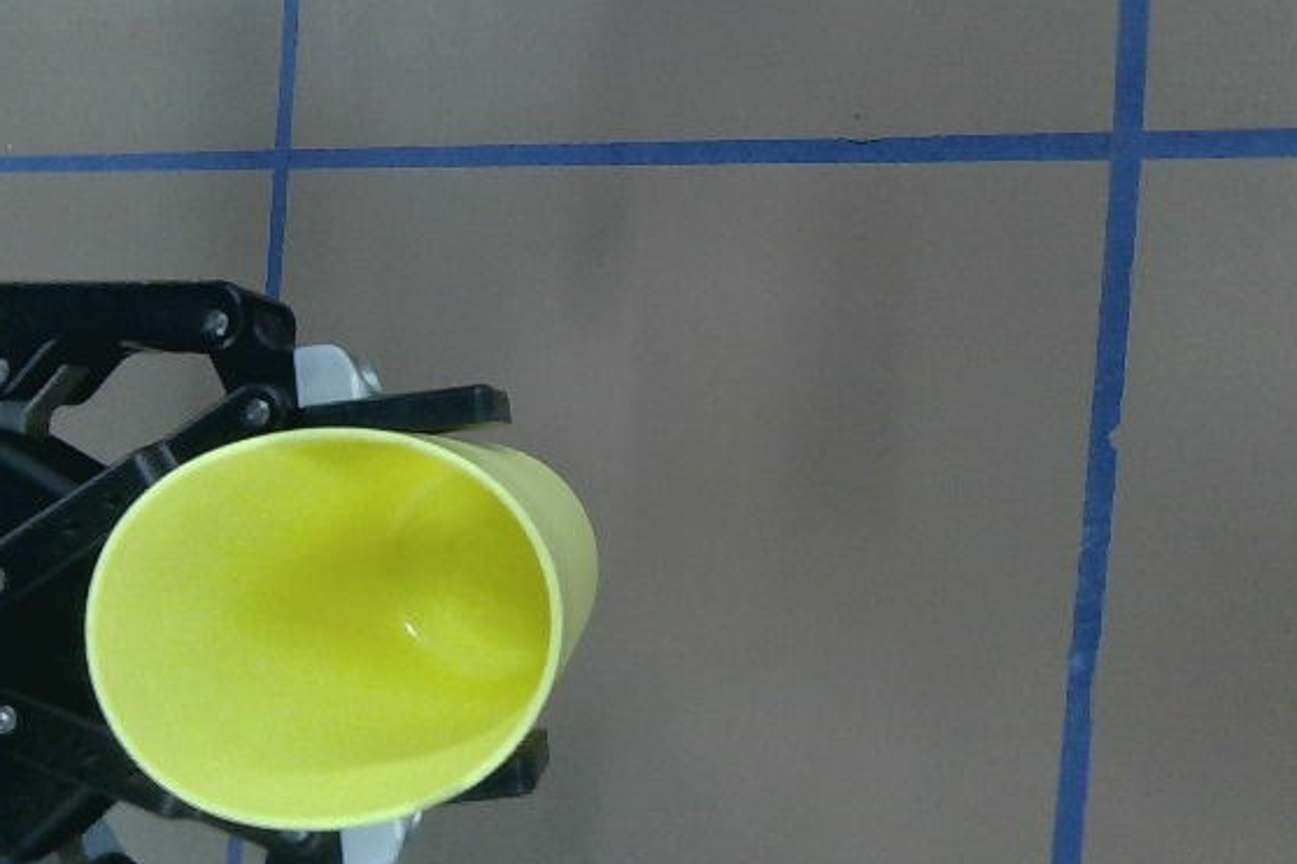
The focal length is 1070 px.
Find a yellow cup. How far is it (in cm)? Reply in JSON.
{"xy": [334, 622], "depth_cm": 21.9}
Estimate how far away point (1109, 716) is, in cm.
38.2
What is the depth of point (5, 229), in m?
0.657
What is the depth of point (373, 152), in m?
0.531
